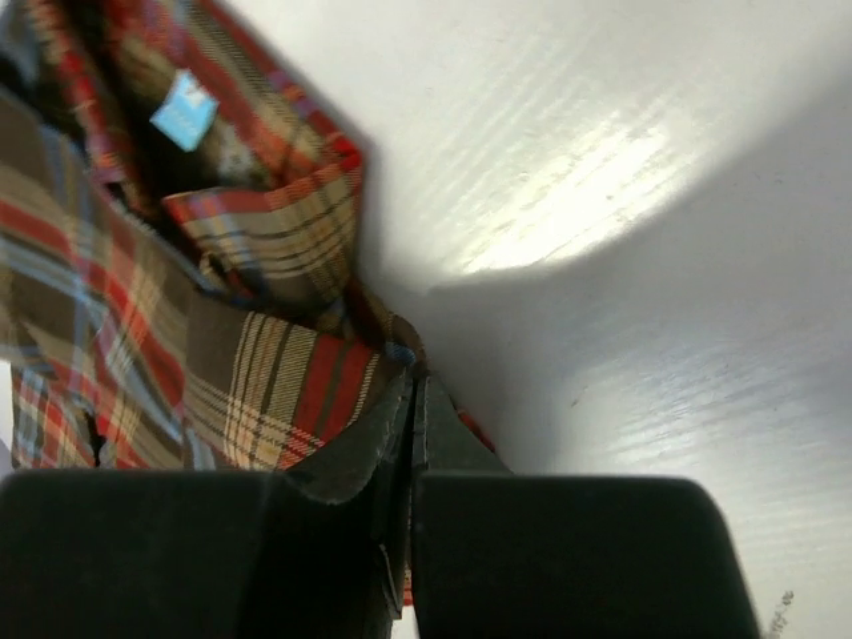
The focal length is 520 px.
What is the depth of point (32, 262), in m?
0.295
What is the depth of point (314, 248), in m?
0.170
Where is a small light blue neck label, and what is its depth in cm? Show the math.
Position in the image: (184, 116)
Edge pixels: (165, 98), (209, 124)
Span in pixels = √((209 − 165)² + (124 − 98)²) = 51 px
Physical span ≈ 2.1 cm
Depth = focal length × physical span ÷ span in pixels = 520 × 2.1 ÷ 51 = 21.4 cm
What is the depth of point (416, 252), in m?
0.177
